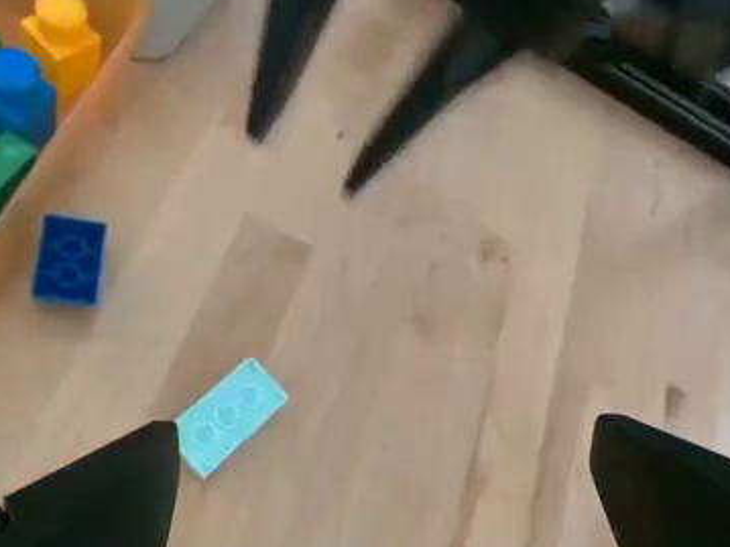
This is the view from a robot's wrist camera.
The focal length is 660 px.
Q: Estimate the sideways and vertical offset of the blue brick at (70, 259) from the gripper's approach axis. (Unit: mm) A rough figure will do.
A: It's 141 mm left and 29 mm down.
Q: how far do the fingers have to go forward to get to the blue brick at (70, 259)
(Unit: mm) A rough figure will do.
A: Close to 234 mm.
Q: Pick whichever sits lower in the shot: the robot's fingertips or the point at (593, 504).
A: In the shot, the point at (593, 504) appears lower than the robot's fingertips.
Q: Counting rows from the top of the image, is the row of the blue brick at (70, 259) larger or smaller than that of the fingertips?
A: The row number is smaller for the blue brick at (70, 259).
